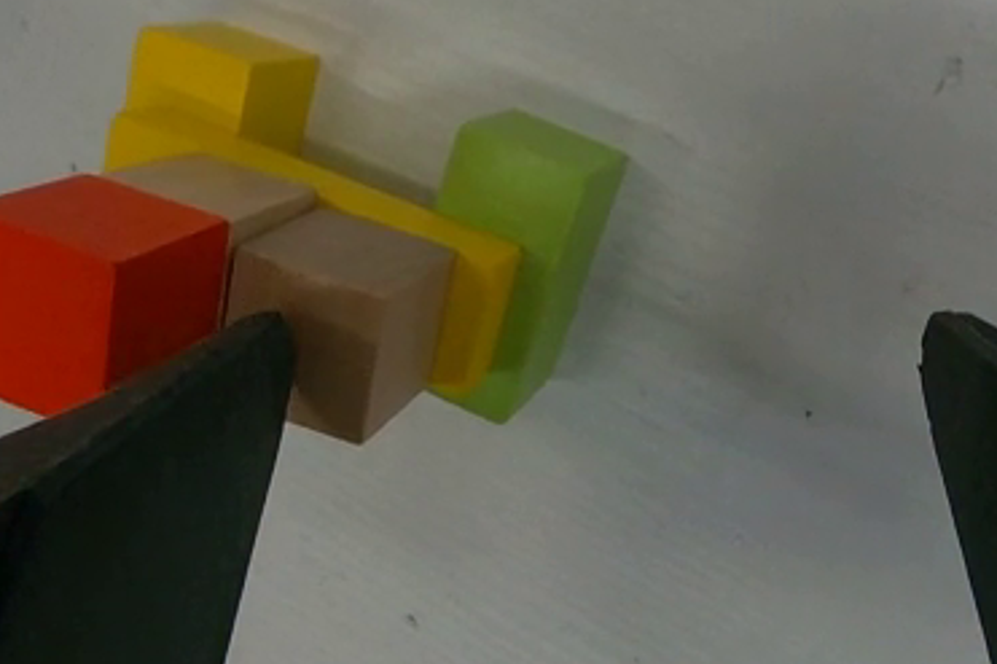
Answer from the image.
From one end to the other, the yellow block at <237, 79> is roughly 3.2 centimeters.
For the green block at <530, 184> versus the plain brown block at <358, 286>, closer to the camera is the plain brown block.
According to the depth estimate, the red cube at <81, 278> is 13.1 centimeters from the camera.
